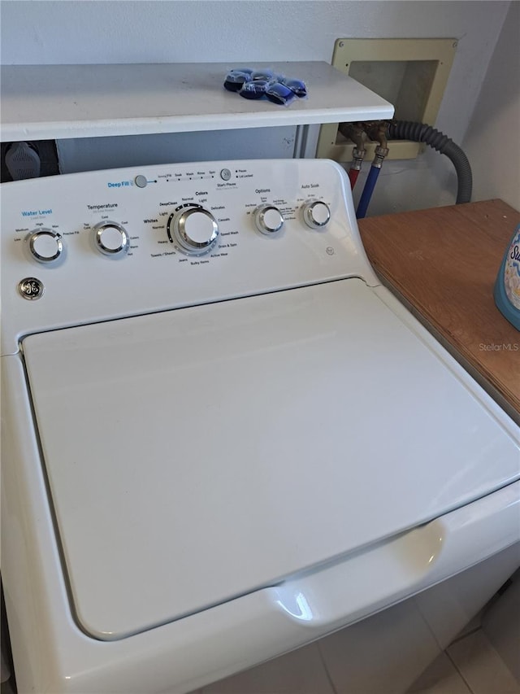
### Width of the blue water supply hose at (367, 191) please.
Approximately 0.02 meters

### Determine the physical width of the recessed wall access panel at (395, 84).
Approximately 0.25 meters

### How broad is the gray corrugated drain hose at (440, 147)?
Approximately 0.04 meters

